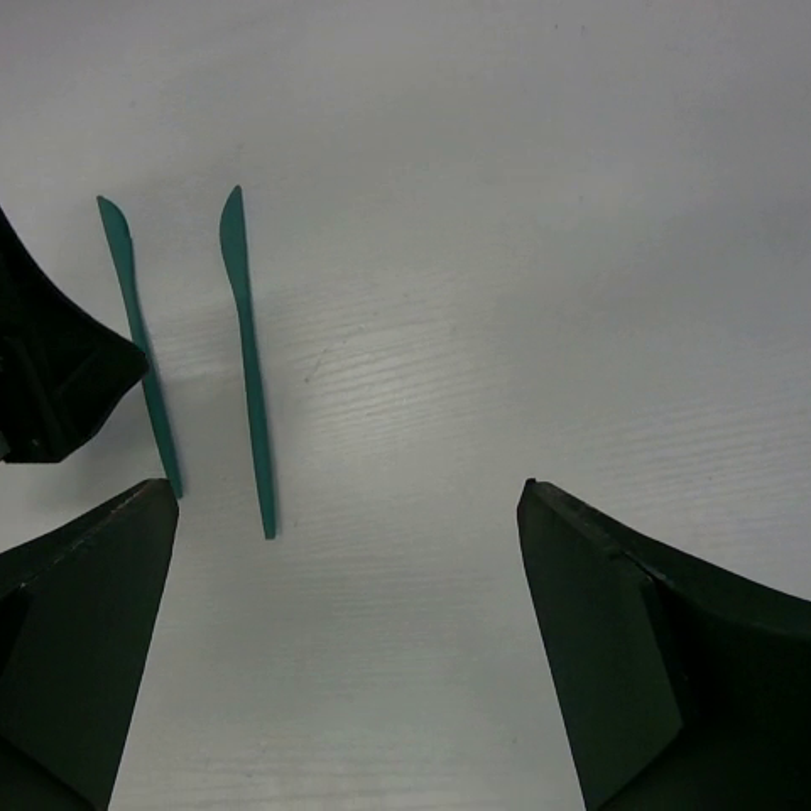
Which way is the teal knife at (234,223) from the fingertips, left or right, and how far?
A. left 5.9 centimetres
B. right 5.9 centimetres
A. left 5.9 centimetres

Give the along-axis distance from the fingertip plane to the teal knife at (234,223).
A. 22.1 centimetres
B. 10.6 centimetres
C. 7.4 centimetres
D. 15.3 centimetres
A. 22.1 centimetres

